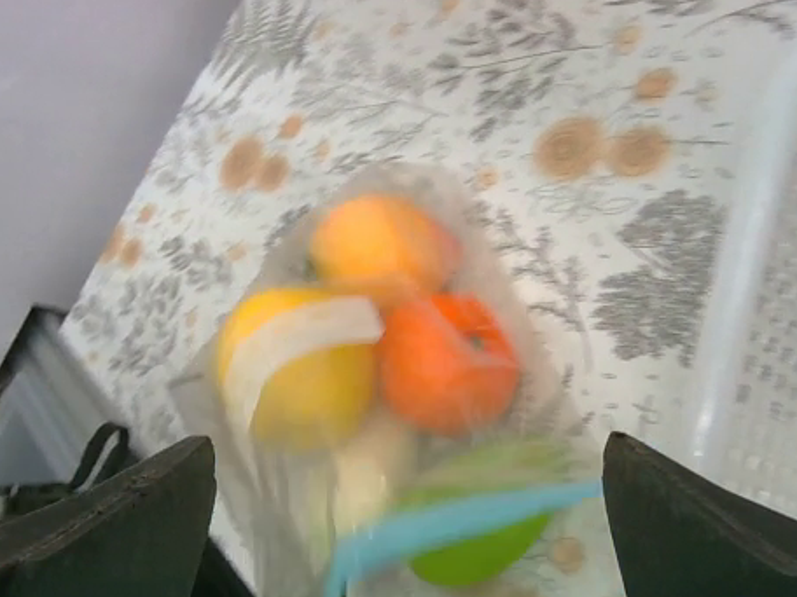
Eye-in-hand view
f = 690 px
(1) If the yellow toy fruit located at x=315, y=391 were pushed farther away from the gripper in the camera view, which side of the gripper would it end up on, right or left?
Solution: left
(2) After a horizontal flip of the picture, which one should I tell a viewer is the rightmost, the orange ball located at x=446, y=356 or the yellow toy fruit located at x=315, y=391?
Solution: the yellow toy fruit
